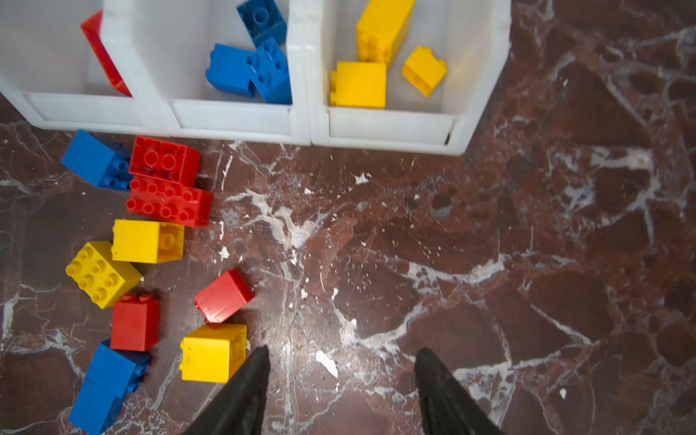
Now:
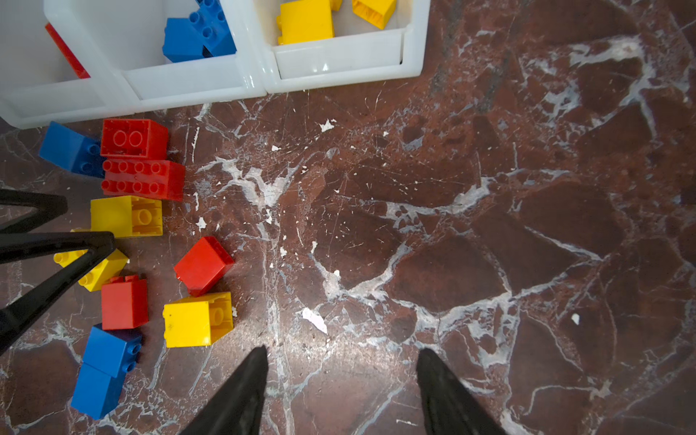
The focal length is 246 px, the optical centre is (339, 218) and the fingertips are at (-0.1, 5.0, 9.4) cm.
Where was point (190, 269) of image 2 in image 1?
[210, 301]
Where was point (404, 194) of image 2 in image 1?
[426, 257]
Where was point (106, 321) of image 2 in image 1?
[115, 340]
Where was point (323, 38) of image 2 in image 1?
[377, 108]
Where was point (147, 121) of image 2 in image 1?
[183, 147]
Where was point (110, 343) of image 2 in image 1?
[117, 363]
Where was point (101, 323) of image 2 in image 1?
[109, 341]
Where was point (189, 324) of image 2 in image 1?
[208, 360]
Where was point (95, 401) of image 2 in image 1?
[95, 420]
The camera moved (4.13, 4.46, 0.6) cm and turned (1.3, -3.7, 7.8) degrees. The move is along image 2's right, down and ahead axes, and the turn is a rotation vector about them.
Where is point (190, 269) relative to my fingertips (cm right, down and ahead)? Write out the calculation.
Match in image 1: (210, 301)
Lens distortion: small
With the camera's turn undone = (210, 301) rotated by (-1.3, 3.7, -7.8) degrees = (241, 320)
Disparity in x = 241 − 190 = 51 px
Pixels from centre = 241 − 339 = -98 px
Depth = (focal length × move right − pixels from centre × move ahead) / disparity = (246 × 4.13 − (-98) × 0.6) / 51 = (1015.98 − (-58.8)) / 51 = 1074.78 / 51 = 21.1 cm
Right of the camera ≈ -12.8 cm
Down from the camera ≈ 4.1 cm
From the fingertips = (right, down, depth) − fingertips = (-12.8, 4.1, 21.1) − (-0.1, 5.0, 9.4) = (-12.7, -0.9, 11.7) cm
Is that point where the fingertips would close? no
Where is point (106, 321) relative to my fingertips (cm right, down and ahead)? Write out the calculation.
Match in image 1: (115, 340)
Lens distortion: small
With the camera's turn undone = (115, 340) rotated by (-1.3, 3.7, -7.8) degrees = (158, 368)
Disparity in x = 158 − 106 = 52 px
Pixels from centre = 158 − 339 = -181 px
Depth = (focal length × move right − pixels from centre × move ahead) / disparity = (246 × 4.13 − (-181) × 0.6) / 52 = (1015.98 − (-108.6)) / 52 = 1124.58 / 52 = 21.6 cm
Right of the camera ≈ -20.6 cm
Down from the camera ≈ 8.5 cm
From the fingertips = (right, down, depth) − fingertips = (-20.6, 8.5, 21.6) − (-0.1, 5.0, 9.4) = (-20.5, 3.5, 12.2) cm
Is that point where the fingertips would close? no
